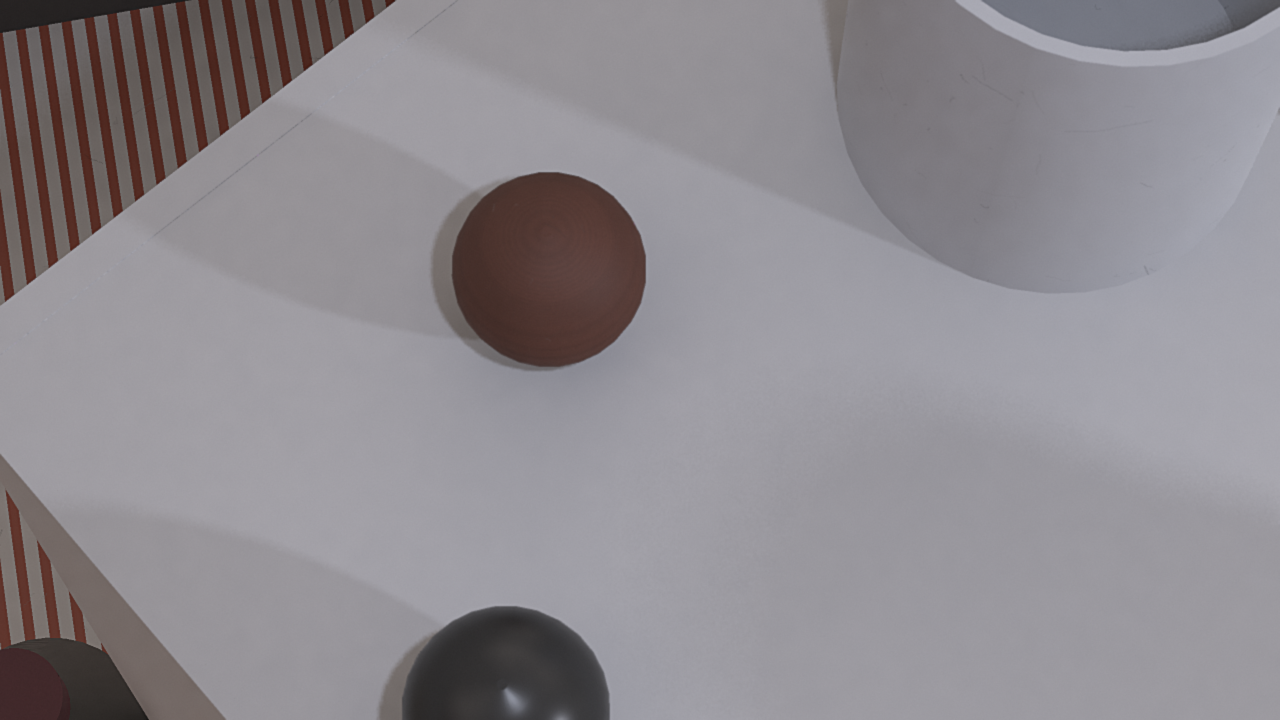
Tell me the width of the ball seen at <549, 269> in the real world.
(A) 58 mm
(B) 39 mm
(B) 39 mm
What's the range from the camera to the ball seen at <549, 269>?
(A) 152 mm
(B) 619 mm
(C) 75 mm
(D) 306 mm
(B) 619 mm
